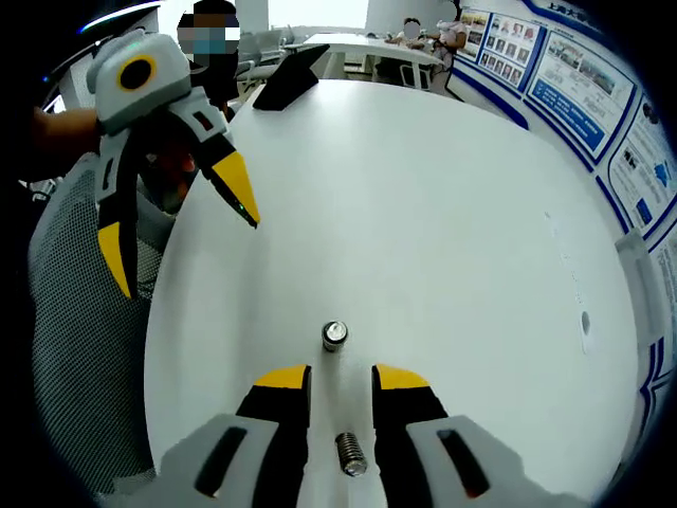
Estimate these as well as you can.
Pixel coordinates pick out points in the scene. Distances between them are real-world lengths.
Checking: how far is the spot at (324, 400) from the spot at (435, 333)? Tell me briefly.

roughly 0.110 m

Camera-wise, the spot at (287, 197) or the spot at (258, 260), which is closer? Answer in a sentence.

That would be the spot at (258, 260).

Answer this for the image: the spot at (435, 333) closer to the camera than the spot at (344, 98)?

yes

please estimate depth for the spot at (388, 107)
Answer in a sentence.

I'd say 0.385 m.

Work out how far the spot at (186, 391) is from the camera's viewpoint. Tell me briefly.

Roughly 0.135 m.

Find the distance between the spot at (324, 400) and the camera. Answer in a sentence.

The spot at (324, 400) sits about 0.148 m away.

